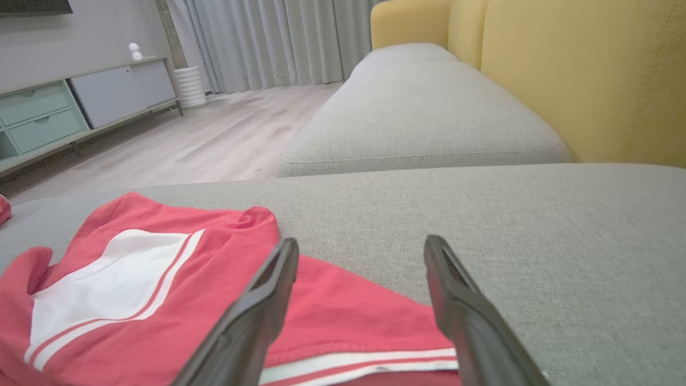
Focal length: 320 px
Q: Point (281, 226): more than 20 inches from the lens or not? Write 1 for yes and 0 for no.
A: 0
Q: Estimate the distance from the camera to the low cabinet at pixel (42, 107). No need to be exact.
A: 73 inches
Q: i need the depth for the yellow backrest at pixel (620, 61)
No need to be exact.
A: 18 inches
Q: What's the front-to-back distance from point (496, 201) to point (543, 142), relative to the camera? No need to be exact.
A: 9 inches
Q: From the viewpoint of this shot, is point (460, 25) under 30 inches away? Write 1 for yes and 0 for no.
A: 0
